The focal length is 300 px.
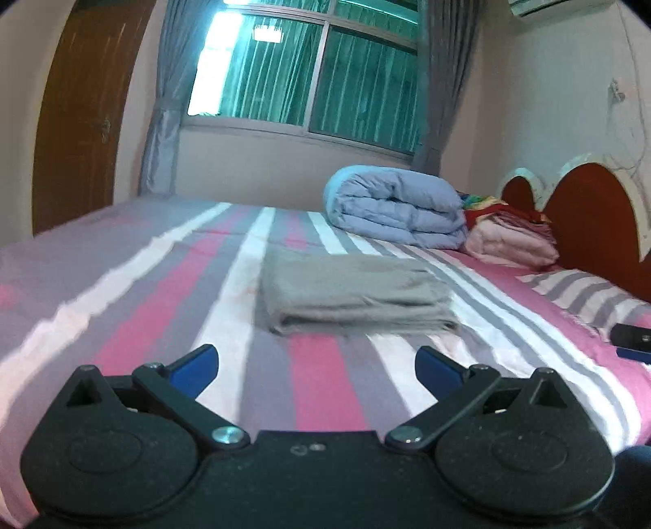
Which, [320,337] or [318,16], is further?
[318,16]

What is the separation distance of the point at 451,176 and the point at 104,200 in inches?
97.60

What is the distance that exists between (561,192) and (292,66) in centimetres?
181.0

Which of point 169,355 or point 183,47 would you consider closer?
point 169,355

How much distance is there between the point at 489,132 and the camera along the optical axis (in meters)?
1.74

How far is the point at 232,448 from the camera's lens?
2.09 inches

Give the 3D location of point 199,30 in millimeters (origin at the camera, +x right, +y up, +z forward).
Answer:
(-785, 1524, 1345)

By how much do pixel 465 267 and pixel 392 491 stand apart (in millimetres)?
917

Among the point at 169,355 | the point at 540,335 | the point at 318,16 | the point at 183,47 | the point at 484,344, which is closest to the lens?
the point at 169,355

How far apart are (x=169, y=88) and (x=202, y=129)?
1.204ft

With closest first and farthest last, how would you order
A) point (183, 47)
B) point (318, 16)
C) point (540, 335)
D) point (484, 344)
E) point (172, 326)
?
point (172, 326) → point (484, 344) → point (540, 335) → point (183, 47) → point (318, 16)

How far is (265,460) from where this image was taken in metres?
0.05

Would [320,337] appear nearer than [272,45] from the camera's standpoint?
Yes

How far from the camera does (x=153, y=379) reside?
0.08 meters

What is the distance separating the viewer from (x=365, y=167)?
3.574 feet

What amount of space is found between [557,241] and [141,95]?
8.403 feet

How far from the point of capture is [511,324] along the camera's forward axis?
1.562ft

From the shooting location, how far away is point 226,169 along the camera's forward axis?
1755 millimetres

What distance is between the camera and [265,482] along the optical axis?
0.04 meters

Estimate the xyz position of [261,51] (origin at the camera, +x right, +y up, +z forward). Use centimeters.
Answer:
(-41.7, 148.6, 162.7)

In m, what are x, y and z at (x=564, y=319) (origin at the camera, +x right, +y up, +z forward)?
(0.603, -0.128, 0.558)

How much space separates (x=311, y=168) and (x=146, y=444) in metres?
1.94

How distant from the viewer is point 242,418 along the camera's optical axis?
0.19 m
